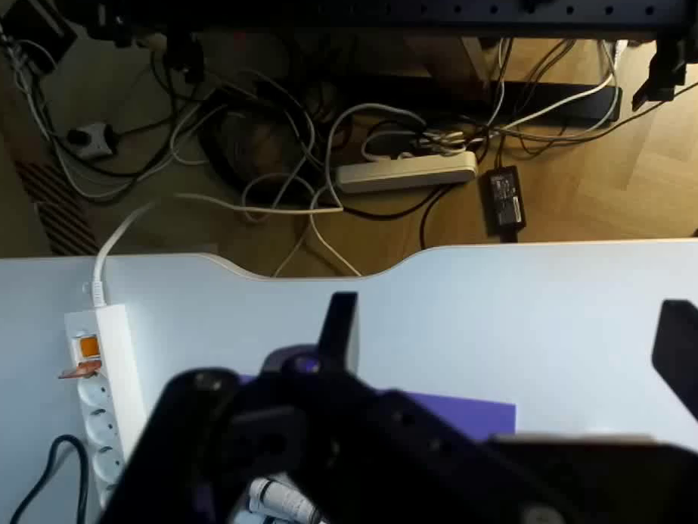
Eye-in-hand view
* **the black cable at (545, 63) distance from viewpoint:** 52.1 inches
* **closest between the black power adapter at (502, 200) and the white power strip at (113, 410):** the white power strip
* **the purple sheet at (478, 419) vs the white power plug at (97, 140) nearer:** the purple sheet
